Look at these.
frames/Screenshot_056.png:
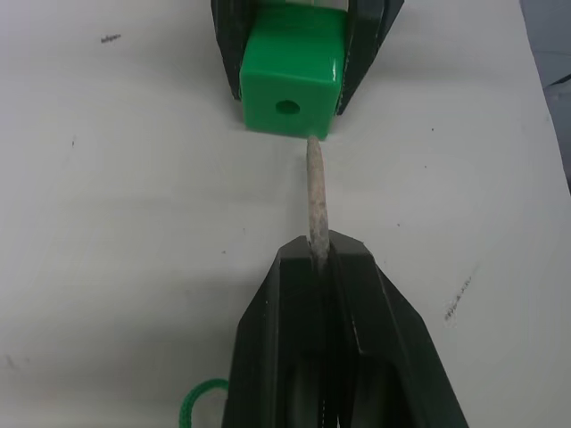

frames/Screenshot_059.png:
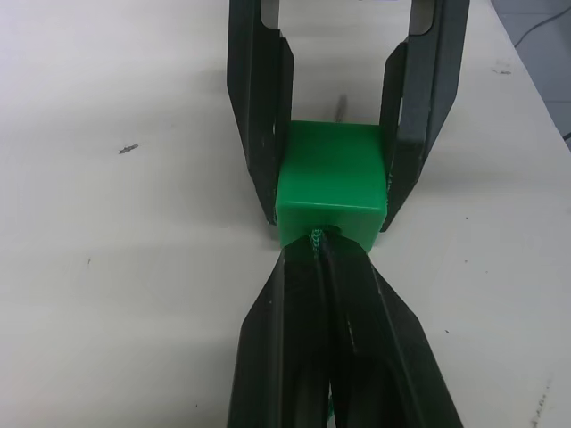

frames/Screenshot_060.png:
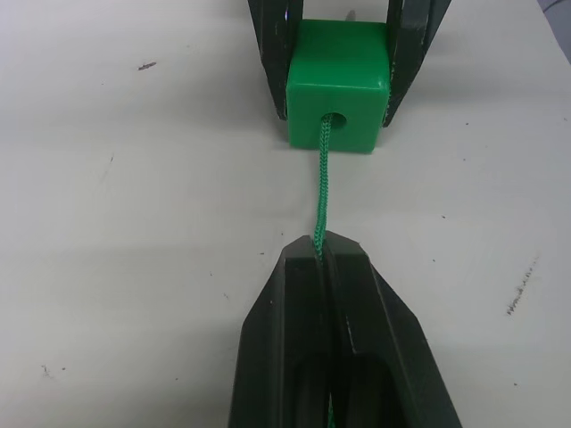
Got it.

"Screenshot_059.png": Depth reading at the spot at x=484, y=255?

I'd say 10.5 cm.

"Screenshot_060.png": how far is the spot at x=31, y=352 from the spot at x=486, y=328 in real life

About 11.8 cm.

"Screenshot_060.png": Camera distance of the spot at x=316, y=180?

I'd estimate 11.0 cm.

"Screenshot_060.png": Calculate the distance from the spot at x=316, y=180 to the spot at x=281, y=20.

It comes to 4.6 cm.

